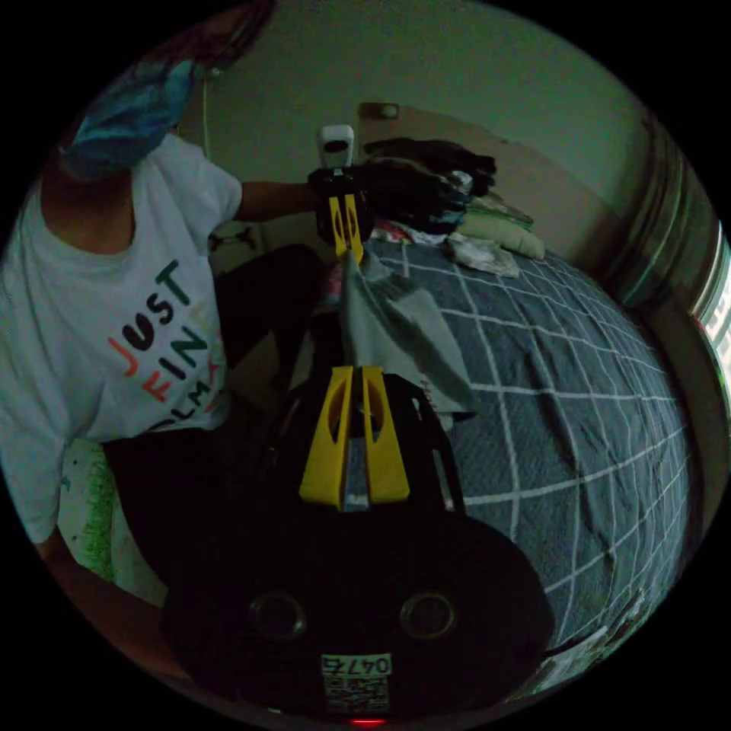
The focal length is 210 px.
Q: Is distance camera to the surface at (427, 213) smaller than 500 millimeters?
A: nope
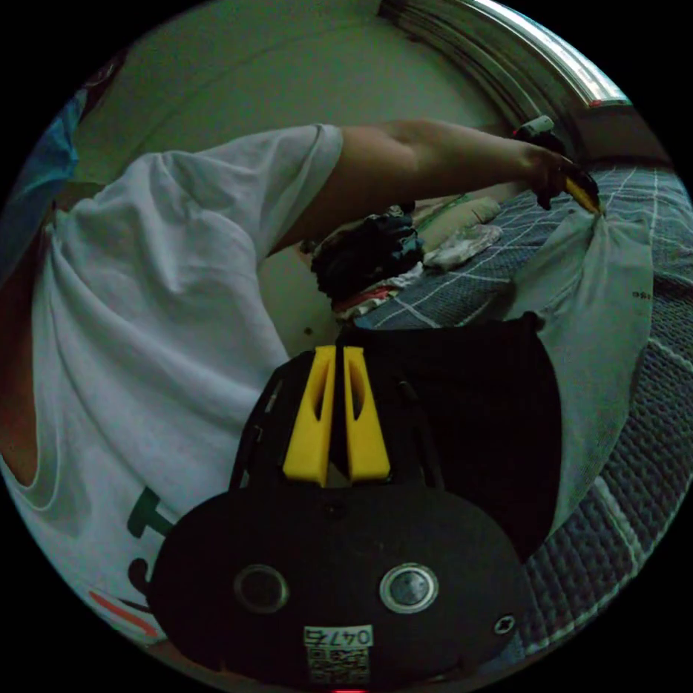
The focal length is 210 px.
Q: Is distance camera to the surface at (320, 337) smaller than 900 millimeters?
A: nope
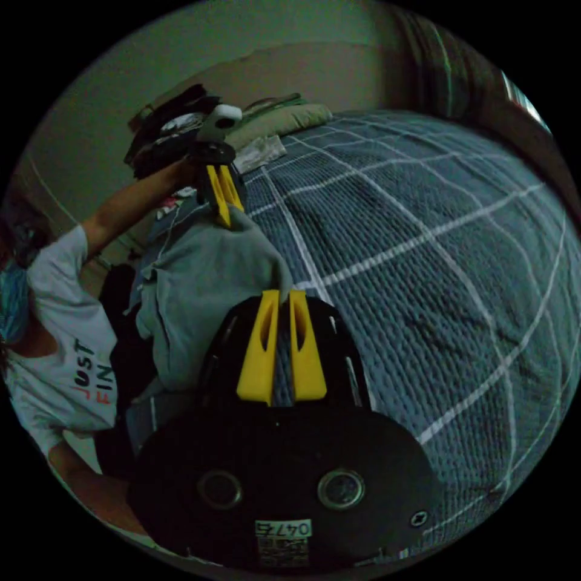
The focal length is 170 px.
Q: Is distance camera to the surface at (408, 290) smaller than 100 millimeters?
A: nope
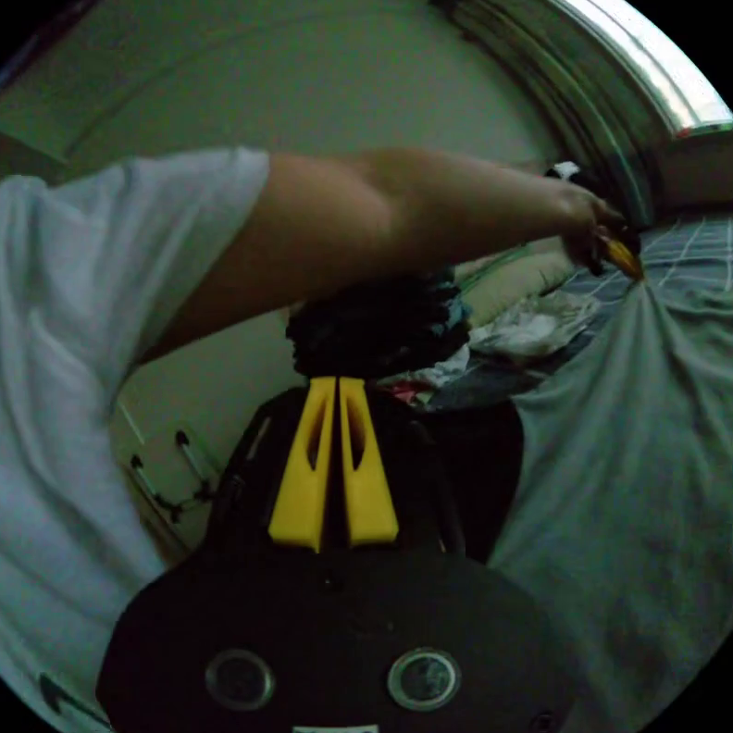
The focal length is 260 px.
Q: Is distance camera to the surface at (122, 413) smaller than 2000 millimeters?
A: yep
